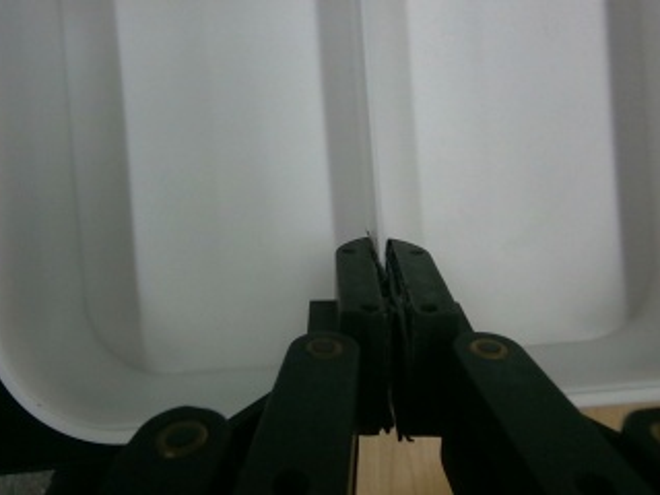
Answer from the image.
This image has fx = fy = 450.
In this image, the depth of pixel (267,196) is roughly 18.8 cm.
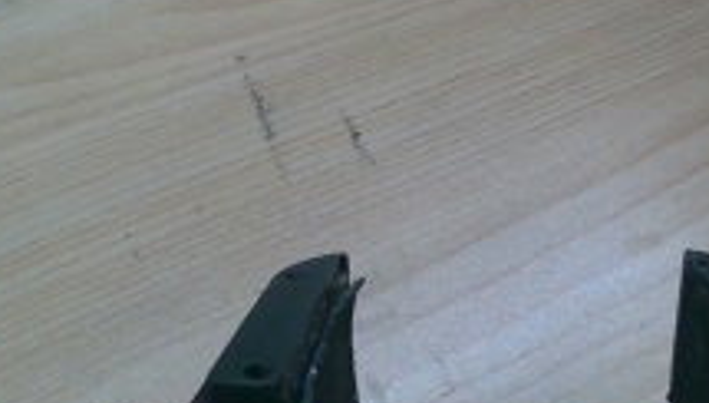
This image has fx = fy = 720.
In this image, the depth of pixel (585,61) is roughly 19.3 cm.
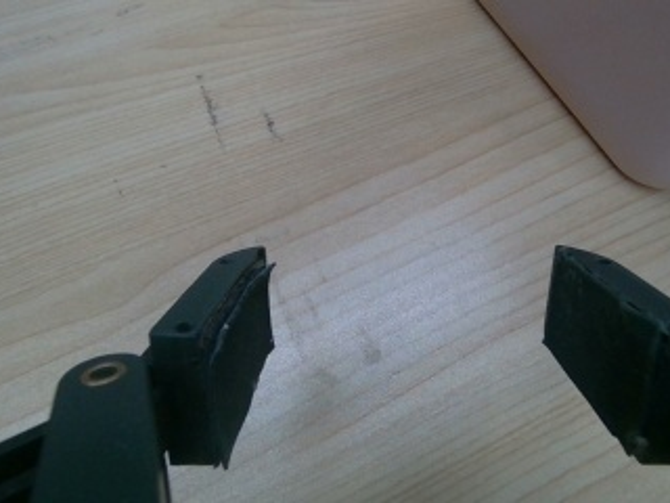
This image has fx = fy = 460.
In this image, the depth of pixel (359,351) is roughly 15.0 cm.
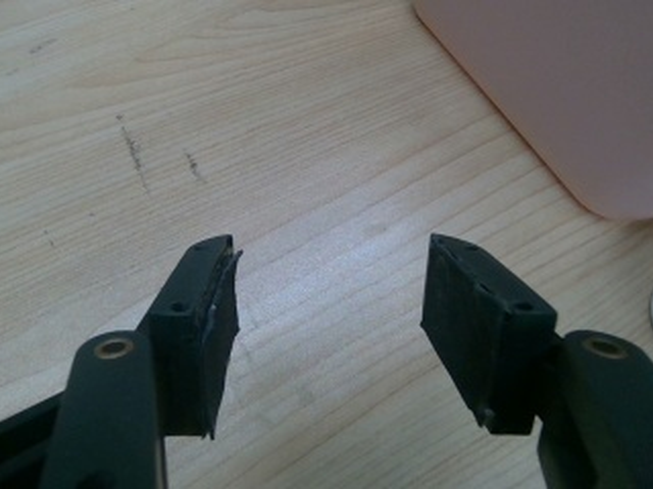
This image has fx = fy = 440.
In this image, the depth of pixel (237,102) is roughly 19.2 cm.
